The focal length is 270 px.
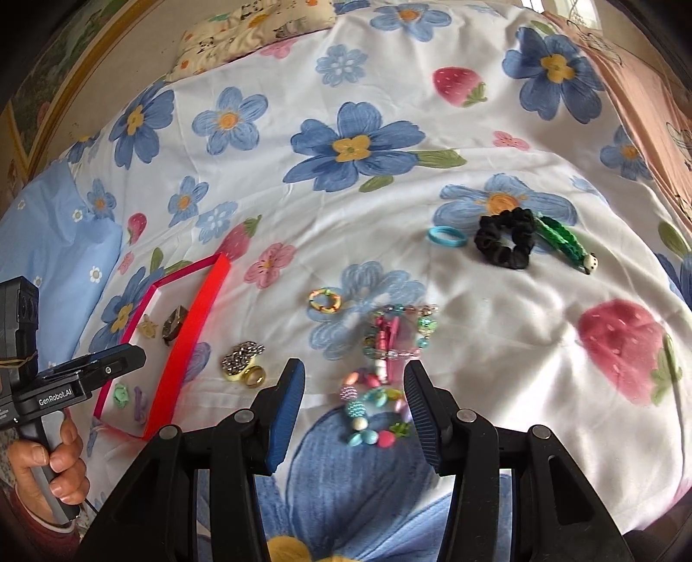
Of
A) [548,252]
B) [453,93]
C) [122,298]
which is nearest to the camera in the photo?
[548,252]

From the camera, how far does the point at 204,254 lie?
1.517 ft

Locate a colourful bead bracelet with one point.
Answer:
[371, 407]

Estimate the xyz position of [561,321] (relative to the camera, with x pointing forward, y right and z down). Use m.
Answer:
(0.167, 0.172, 0.021)

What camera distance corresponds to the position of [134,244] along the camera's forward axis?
0.587 metres

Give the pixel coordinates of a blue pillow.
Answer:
[47, 242]

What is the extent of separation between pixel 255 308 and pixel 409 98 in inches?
20.16

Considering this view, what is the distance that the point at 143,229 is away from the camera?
59.1cm

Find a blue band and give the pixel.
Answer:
(447, 237)

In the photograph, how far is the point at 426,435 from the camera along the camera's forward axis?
7.8 cm

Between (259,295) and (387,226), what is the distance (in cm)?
17.2

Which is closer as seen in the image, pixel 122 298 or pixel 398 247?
pixel 398 247

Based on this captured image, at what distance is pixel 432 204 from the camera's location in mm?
307

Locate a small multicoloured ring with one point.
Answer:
(324,301)

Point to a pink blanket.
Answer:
(639, 87)

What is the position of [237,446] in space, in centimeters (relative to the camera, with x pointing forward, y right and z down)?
(6.2, -3.2, 4.2)

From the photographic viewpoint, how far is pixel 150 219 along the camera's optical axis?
1.917 ft

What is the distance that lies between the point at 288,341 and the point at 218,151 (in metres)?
0.515

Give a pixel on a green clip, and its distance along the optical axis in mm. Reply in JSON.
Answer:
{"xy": [562, 244], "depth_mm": 198}

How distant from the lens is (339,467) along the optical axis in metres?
0.148

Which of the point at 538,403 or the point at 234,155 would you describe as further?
the point at 234,155

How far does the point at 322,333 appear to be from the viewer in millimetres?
238

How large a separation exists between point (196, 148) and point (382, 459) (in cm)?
68.3
